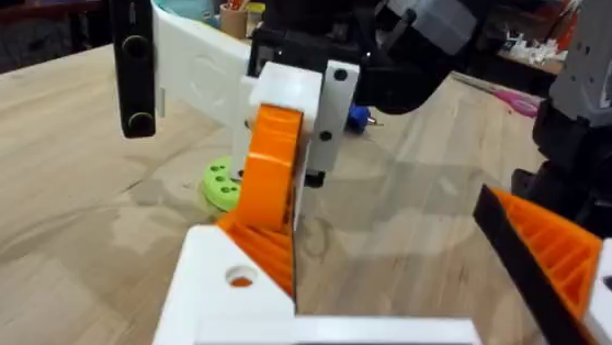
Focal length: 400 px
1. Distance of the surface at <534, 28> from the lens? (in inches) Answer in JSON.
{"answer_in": 73.1}
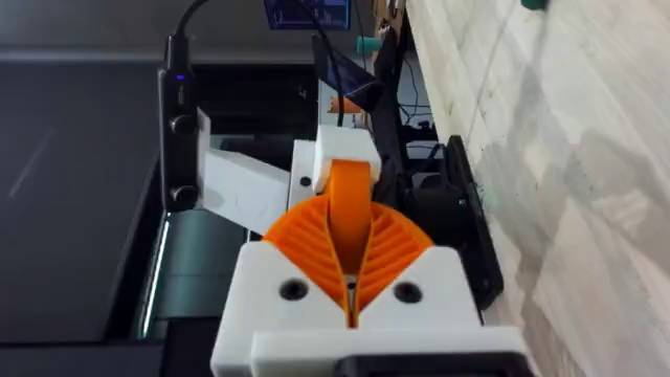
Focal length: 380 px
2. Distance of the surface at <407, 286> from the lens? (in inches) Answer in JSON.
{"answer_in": 5.5}
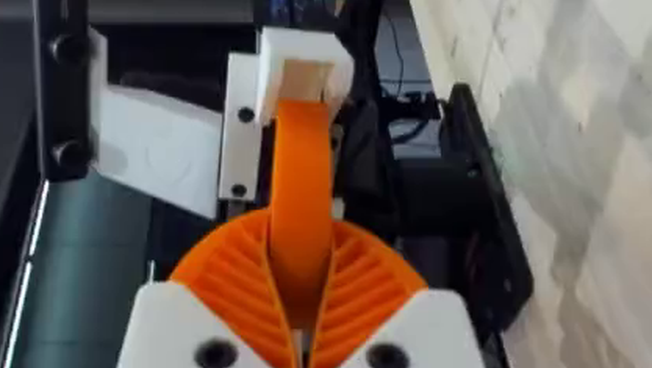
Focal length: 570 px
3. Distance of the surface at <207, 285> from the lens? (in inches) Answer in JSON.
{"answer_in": 6.3}
